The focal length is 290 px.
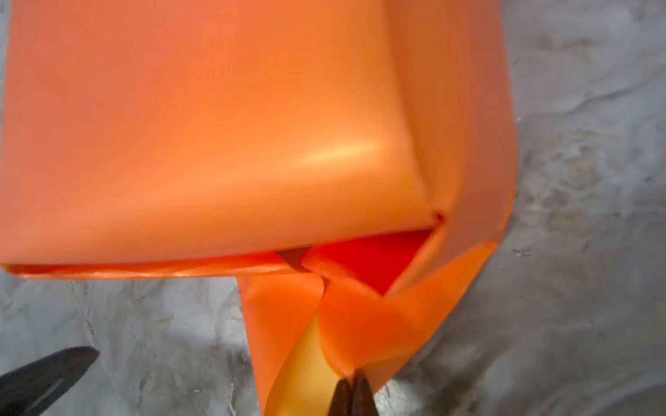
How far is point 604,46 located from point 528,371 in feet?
0.30

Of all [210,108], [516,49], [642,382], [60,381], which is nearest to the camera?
[210,108]

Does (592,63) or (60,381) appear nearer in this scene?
(592,63)

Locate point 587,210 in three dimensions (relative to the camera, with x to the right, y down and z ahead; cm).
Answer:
(7.4, 0.1, 8.0)

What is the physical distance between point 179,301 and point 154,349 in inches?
1.54

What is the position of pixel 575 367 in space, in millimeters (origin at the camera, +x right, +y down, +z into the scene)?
(70, 43, 77)

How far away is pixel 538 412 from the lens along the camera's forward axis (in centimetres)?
8.0

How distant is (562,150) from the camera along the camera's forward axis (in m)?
0.09

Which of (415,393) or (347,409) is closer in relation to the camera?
(347,409)

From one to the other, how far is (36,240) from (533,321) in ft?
0.43

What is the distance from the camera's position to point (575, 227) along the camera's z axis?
0.08 m

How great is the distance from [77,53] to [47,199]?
0.097 feet

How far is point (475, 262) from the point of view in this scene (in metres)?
0.09

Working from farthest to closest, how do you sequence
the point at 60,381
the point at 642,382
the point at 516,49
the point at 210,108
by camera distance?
the point at 60,381, the point at 516,49, the point at 642,382, the point at 210,108

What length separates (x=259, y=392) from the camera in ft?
0.34

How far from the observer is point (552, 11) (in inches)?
3.53

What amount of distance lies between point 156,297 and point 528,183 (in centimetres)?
20.8

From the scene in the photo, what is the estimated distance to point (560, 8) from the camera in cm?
8.9

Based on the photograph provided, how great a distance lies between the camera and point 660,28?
0.08 m

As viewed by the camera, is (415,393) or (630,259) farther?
(415,393)

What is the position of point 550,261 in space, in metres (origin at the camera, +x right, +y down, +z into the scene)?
(0.066, 0.015, 0.083)

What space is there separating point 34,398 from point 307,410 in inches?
4.90

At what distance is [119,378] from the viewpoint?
8.09 inches
